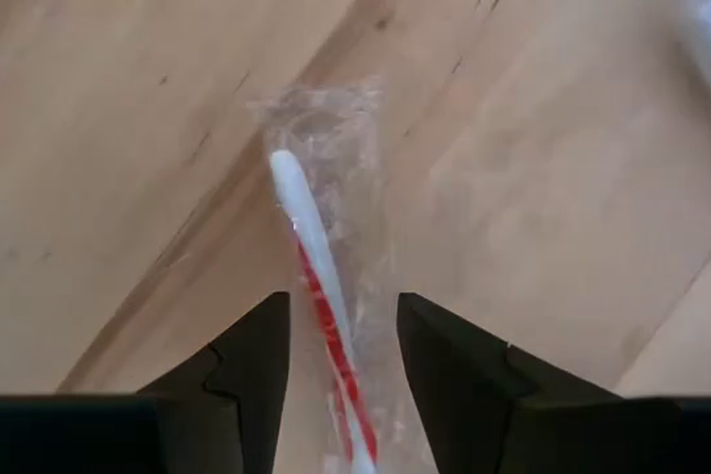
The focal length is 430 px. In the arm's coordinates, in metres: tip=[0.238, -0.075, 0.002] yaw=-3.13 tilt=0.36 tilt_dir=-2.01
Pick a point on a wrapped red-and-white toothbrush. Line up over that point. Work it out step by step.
Wrapped red-and-white toothbrush: at (311, 250)
Spot straight below the gripper: (340, 309)
Gap right in the picture ≈ -0.008 m
Gap up in the picture ≈ 0.016 m
Picture right, in the arm's axes = (cos(yaw), sin(yaw)) = (cos(-3.13), sin(-3.13)) = (-1.000, -0.012)
Picture up, in the arm's axes = (-sin(yaw), cos(yaw)) = (0.012, -1.000)
Move = gap right × picture right + gap up × picture up = -0.008 × (-1.000, -0.012) + 0.016 × (0.012, -1.000) = (0.008, -0.016) m
Goal = tip + move = (0.238, -0.075) + (0.008, -0.016) = (0.246, -0.091) m
Length of the move = √(0.008² + (-0.016)²) = 0.018 m
Lined up already (within 0.02 m)? 0.018 < 0.02, so yes
